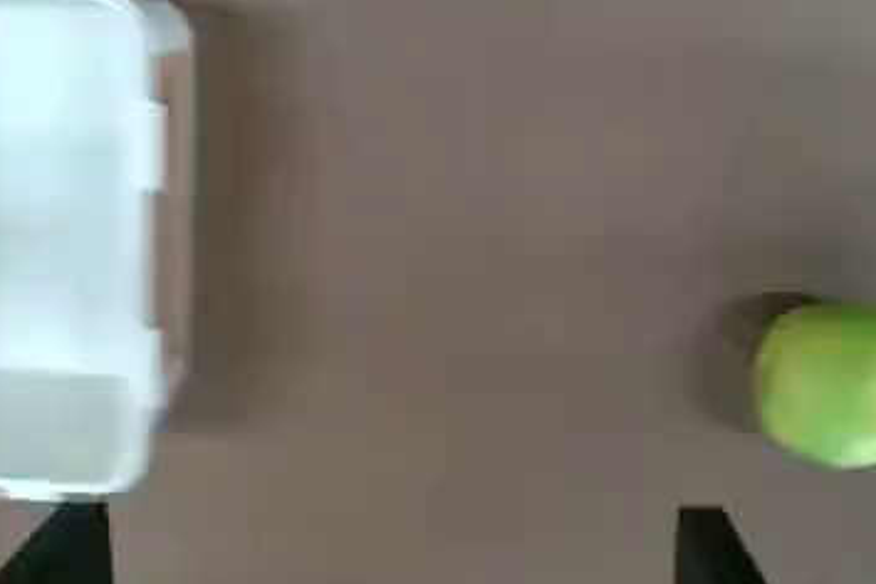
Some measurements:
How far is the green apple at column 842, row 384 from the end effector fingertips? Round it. 0.36 meters
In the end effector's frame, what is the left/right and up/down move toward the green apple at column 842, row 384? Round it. 0.19 meters to the right; 0.07 meters down
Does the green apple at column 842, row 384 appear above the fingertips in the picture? yes
